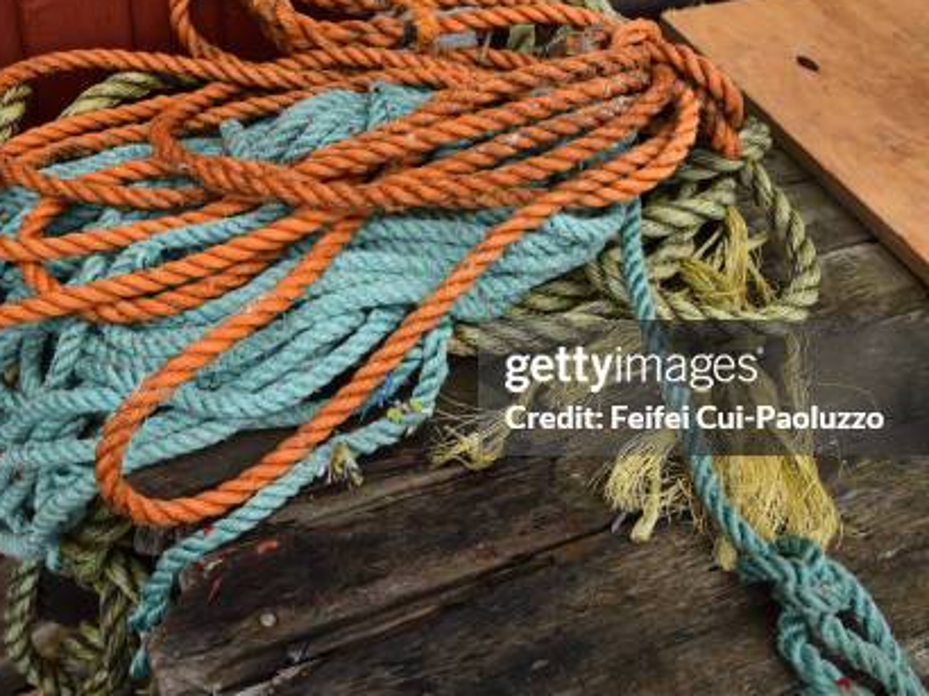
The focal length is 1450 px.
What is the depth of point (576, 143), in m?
1.259
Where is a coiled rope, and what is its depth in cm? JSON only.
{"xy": [268, 248], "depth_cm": 123.6}
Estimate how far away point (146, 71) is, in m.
1.400
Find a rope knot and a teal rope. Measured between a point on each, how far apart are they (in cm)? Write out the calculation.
Rope knot: pixel (798, 579), depth: about 114.3 cm
Teal rope: pixel (288, 379), depth: about 121.2 cm
Difference across the image: about 43.3 cm
Depth difference = 121.2 - 114.3 = 6.9 cm
Distance = sqrt(difference across the image^2 + depth difference^2) = sqrt(43.3^2 + 6.9^2) = 43.8 cm
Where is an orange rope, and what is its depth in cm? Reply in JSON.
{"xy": [334, 184], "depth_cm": 122.7}
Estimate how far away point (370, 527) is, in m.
1.200
